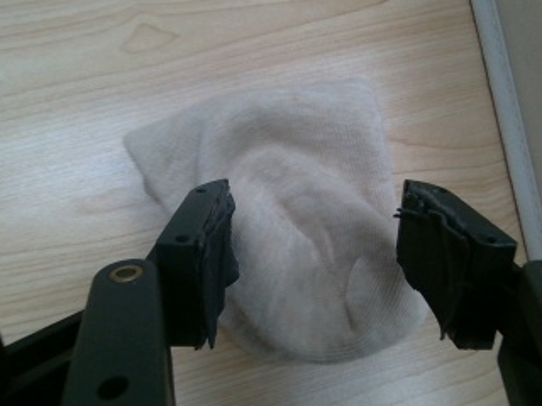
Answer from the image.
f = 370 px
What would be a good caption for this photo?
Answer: A black gripper is poised over a rumpled piece of pale fabric on a wood-grain surface.
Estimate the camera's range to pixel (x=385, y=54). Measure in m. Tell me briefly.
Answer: The depth is 0.157 meters.
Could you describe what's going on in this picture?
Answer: A crumpled piece of pale, beige-grey knit fabric lies on a light wood-grain surface. Two black gripper fingers reach in from the lower left and right, one on each side of the fabric. A pale strip runs along the right edge of the view.
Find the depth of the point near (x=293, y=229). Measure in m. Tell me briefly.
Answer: 0.112 meters.
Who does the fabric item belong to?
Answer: The photo can't tell us that.
